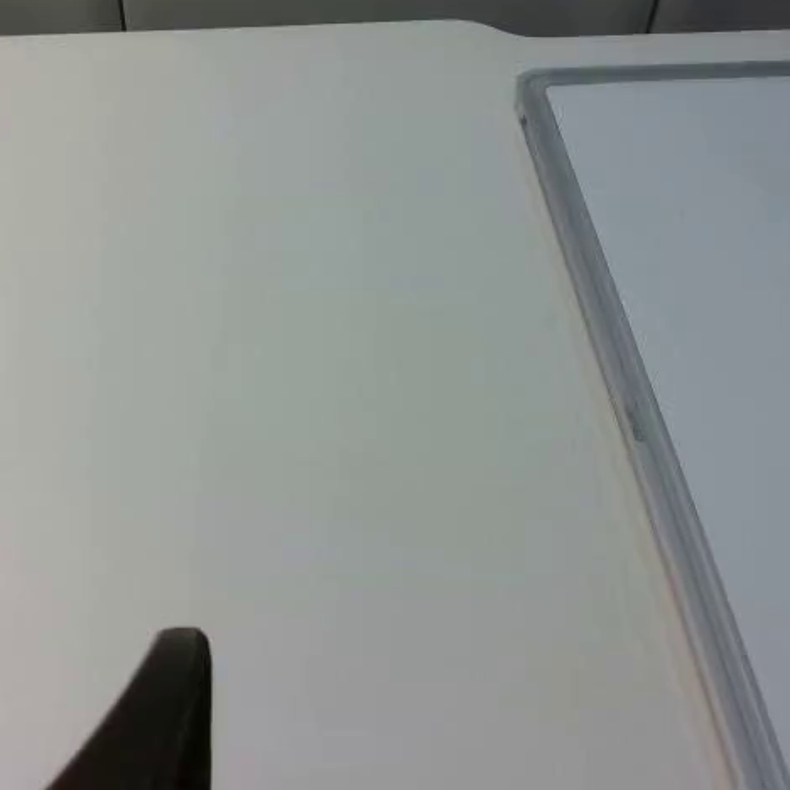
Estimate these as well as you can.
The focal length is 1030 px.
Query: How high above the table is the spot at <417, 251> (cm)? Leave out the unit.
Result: 0.0
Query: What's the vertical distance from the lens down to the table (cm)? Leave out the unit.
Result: 38.1
